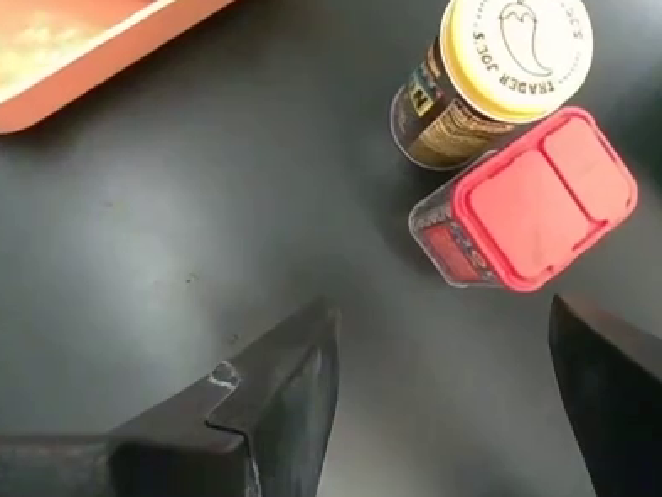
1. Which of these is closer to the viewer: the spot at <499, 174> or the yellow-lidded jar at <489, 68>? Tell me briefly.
The yellow-lidded jar at <489, 68>.
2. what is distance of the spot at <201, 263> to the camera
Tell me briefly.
26.0 cm from the camera.
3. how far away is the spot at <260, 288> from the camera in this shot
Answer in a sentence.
I'd estimate 26.0 cm.
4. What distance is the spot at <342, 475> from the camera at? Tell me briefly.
Somewhere near 25.8 cm.
